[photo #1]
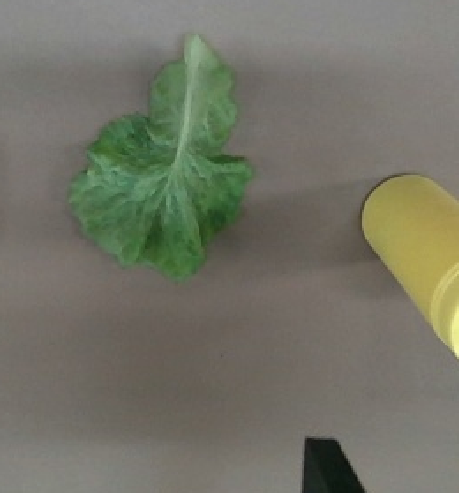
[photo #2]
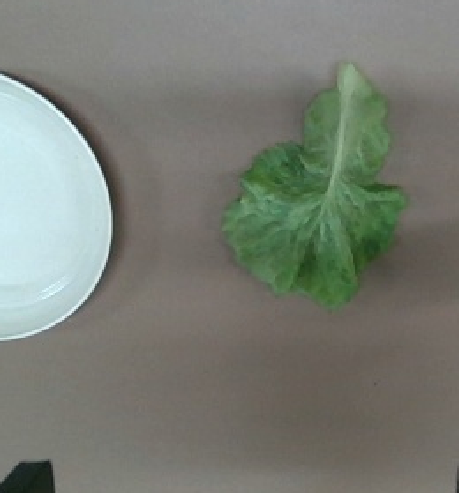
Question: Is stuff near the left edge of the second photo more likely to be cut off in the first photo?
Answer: yes

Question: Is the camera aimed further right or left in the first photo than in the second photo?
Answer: right

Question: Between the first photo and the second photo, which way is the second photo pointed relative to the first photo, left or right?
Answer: left

